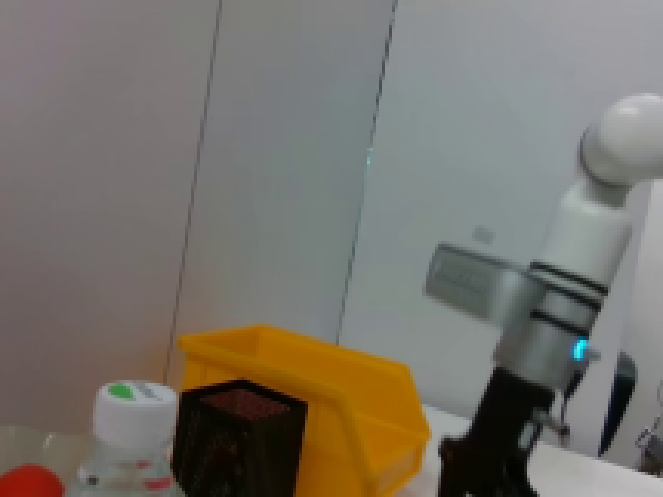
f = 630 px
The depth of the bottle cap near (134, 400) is 25.2 centimeters.
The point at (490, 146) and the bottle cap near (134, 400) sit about 76.1 centimeters from each other.
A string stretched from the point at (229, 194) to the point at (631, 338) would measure 203.6 centimeters.
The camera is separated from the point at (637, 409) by 207.3 centimeters.
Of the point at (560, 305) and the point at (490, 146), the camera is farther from the point at (490, 146).
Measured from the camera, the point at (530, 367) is 44.3 centimeters away.
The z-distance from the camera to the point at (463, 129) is 92.7 centimeters.
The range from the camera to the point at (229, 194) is 68.5 centimeters.
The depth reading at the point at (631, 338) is 228.5 centimeters.
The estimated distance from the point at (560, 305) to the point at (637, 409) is 189.7 centimeters.
